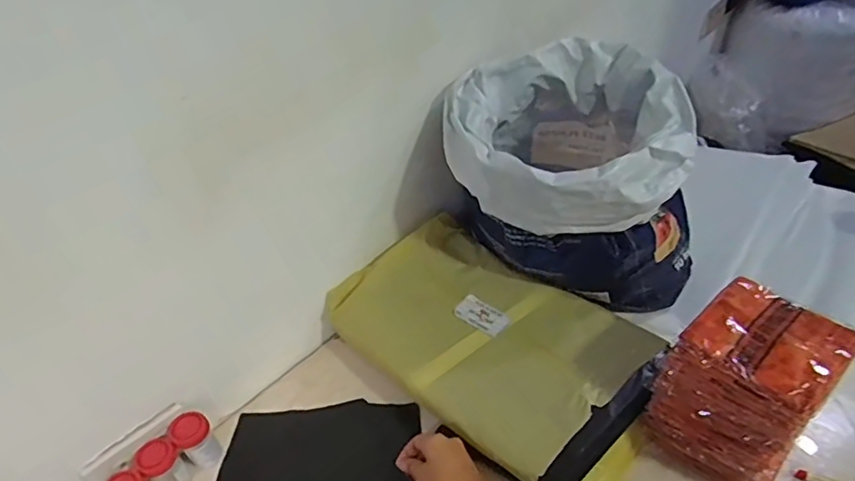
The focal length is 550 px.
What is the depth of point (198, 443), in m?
0.657
